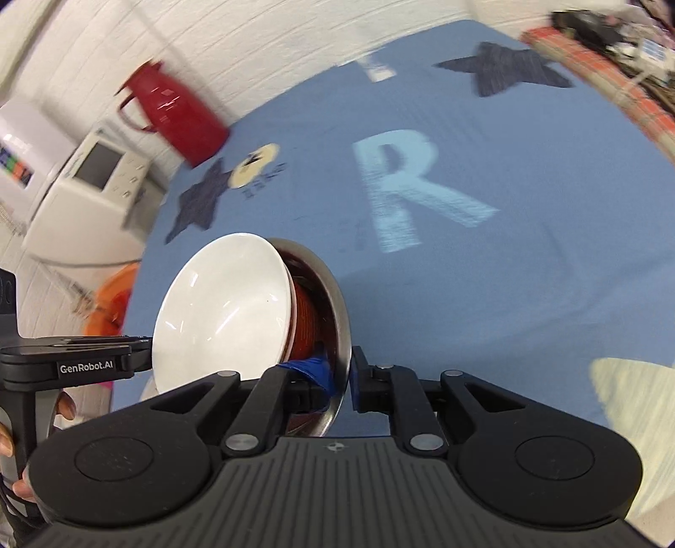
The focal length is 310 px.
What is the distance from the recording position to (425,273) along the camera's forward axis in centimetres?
27.7

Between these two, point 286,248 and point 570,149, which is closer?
point 286,248

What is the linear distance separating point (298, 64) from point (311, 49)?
4.9 cm

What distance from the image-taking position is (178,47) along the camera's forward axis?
0.532 meters

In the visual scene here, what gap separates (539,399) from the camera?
181 millimetres

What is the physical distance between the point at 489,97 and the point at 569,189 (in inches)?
7.77

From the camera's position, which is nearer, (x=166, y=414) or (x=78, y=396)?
(x=166, y=414)

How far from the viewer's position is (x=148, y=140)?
0.719 m

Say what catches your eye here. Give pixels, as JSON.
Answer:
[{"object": "red bowl", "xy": [306, 316]}]

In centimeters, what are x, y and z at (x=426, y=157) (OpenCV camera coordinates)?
(10.6, -13.8, 34.5)

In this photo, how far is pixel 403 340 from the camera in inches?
10.12

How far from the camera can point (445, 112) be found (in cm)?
37.2

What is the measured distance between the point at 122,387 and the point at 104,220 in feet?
1.485

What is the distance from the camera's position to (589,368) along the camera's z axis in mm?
171

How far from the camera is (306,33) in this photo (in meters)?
0.566

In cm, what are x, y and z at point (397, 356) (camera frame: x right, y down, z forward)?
(5.0, 6.9, 25.2)

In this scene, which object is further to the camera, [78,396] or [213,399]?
[78,396]

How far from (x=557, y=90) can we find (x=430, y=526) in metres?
0.489
